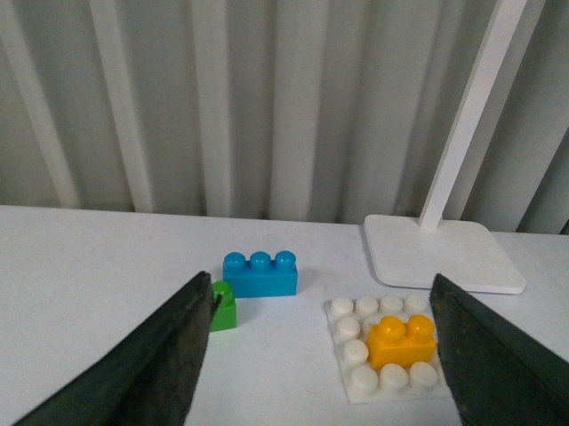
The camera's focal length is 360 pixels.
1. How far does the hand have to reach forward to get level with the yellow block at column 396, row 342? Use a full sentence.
The approach depth from the fingertips to the yellow block at column 396, row 342 is about 165 mm.
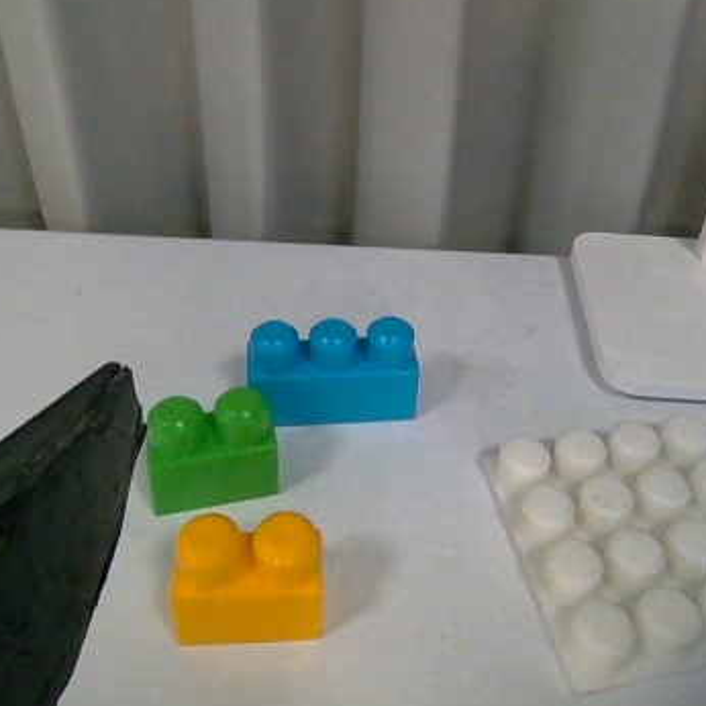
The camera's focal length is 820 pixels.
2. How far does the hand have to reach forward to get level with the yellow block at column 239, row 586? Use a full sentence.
The approach depth from the fingertips to the yellow block at column 239, row 586 is about 143 mm.
